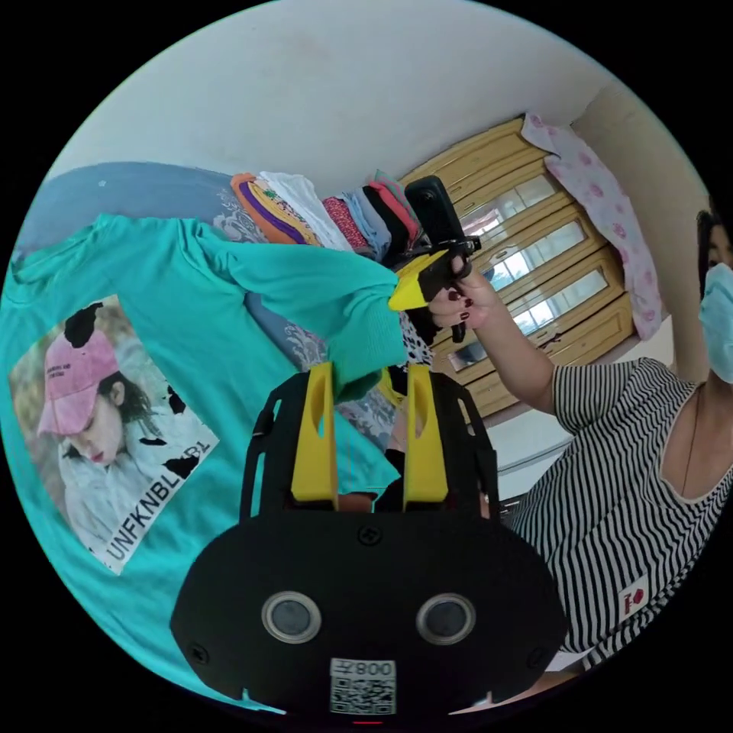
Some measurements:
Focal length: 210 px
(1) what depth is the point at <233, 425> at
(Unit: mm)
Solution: Estimated at 270 millimetres.
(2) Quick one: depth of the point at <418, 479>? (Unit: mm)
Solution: It's 66 millimetres away.
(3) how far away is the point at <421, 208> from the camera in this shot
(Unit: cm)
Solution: Close to 19.5 centimetres.
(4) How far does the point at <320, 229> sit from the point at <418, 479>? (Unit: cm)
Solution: About 71.3 centimetres, straight-line.
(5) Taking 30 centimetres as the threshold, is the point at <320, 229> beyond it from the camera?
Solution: yep
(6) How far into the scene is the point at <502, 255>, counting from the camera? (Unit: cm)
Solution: It's 131.5 centimetres away.
